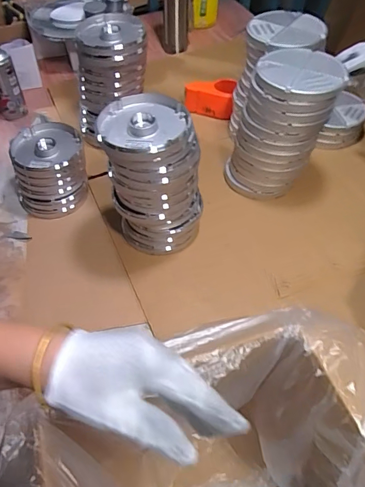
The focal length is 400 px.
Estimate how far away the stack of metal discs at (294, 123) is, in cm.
72.7
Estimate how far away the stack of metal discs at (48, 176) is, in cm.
79.9
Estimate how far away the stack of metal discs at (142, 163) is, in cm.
67.4
